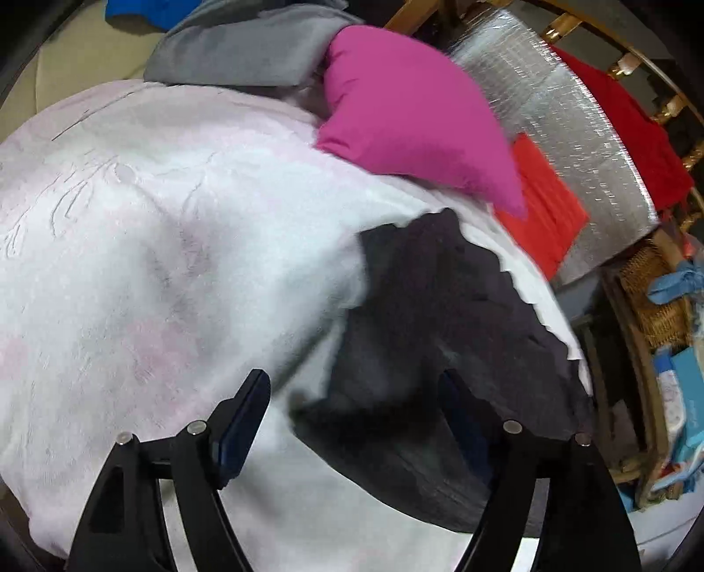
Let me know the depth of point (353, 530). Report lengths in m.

The camera is 0.120 metres from point (353, 530).

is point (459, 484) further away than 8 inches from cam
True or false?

false

